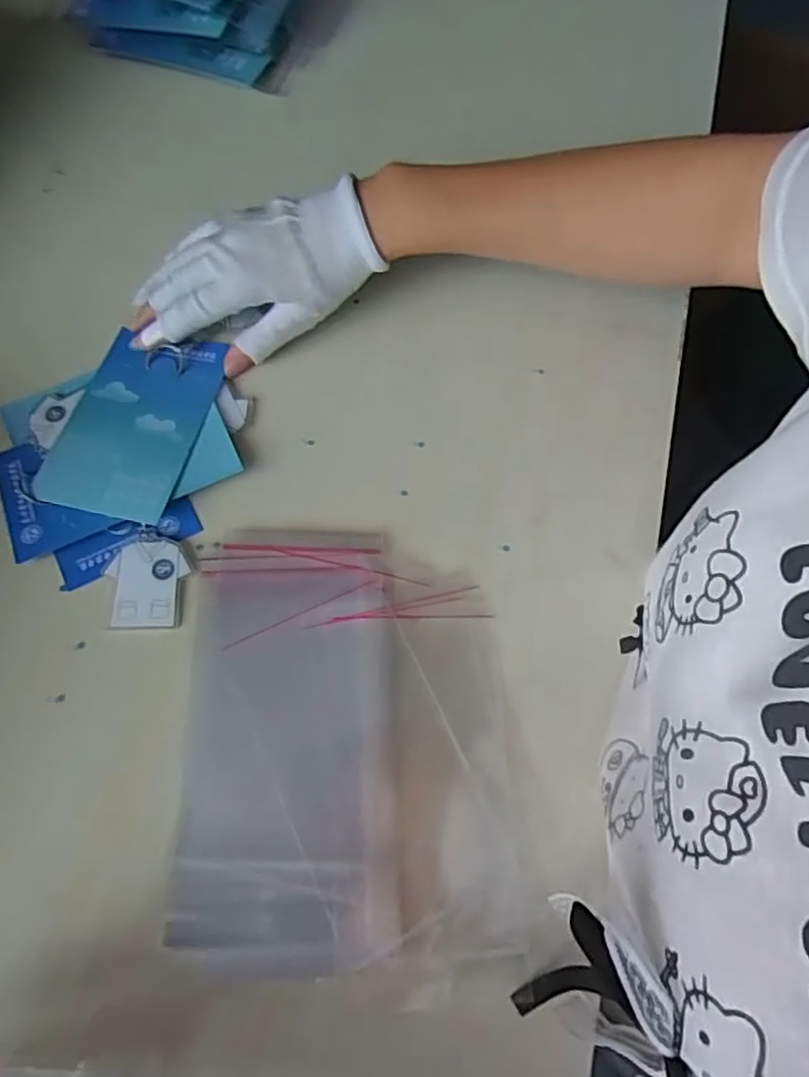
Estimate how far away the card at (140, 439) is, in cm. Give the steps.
Edge pixels: (192, 341), (111, 518)
Actual size ≈ 12.0 cm
Apparent size = sqrt((192 - 111)^2 + (518 - 341)^2) = 195 px
Focal length ≈ 660 px
Distance = focal length * actual size / apparent size = 660 * 12.0 / 195 = 40.6 cm
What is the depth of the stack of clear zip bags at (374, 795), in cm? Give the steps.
Edge pixels: (347, 531), (347, 975)
Actual size ≈ 22.6 cm
Apparent size = 975 - 531 = 444 px
Distance = focal length * actual size / apparent size = 660 * 22.6 / 444 = 33.6 cm
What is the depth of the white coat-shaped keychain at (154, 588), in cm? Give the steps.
Edge pixels: (143, 536), (143, 629)
Actual size ≈ 5.2 cm
Apparent size = 629 - 536 = 93 px
Distance = focal length * actual size / apparent size = 660 * 5.2 / 93 = 36.9 cm
